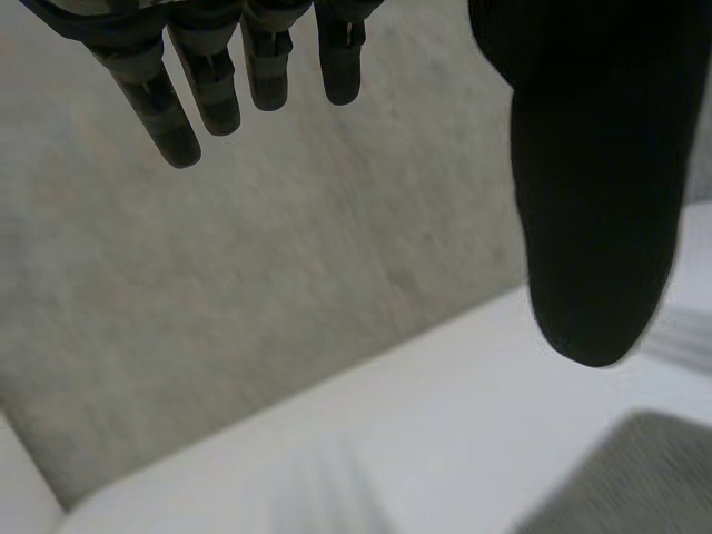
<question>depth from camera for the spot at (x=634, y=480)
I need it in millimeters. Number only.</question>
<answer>392</answer>
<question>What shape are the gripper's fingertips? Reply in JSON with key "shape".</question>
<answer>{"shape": "rounded"}</answer>
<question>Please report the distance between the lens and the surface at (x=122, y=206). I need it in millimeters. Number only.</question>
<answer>607</answer>
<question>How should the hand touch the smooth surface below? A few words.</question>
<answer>Gently, without scraping it</answer>
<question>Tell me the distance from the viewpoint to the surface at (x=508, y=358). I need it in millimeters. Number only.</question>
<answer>606</answer>
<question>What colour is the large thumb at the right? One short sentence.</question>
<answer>The thumb is black.</answer>
